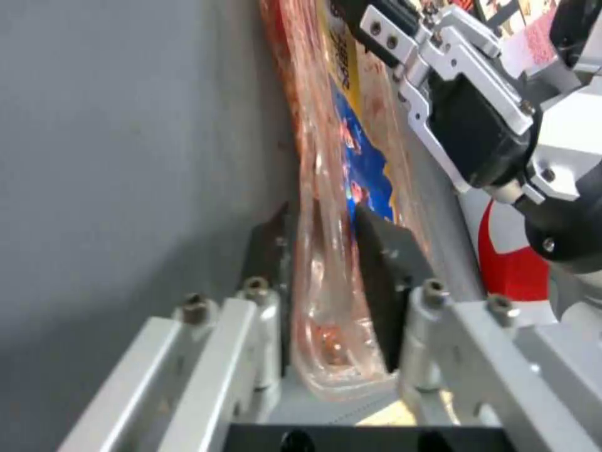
I'm trying to tell which is farther from the camera, the surface at 114,155 or the surface at 517,162.
the surface at 517,162
Report the depth difference of the surface at 493,248 with respect to the surface at 592,136. Report lengths in metres.
0.226 m
Find the distance between the surface at 136,206 and the camera. Report lengths in metres.
0.091 m
the surface at 207,140 further than 0.2 m from cam
Return a boolean.
false
